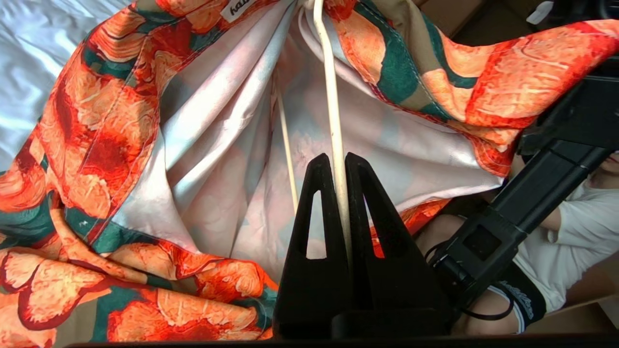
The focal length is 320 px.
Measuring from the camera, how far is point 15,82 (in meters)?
0.437

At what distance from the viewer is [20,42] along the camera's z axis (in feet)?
1.634

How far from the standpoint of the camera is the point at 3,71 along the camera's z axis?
1.440 ft

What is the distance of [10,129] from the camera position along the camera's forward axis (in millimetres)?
379

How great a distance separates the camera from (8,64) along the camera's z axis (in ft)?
1.486

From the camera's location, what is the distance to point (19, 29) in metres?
0.519

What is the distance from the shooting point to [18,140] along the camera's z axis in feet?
1.222
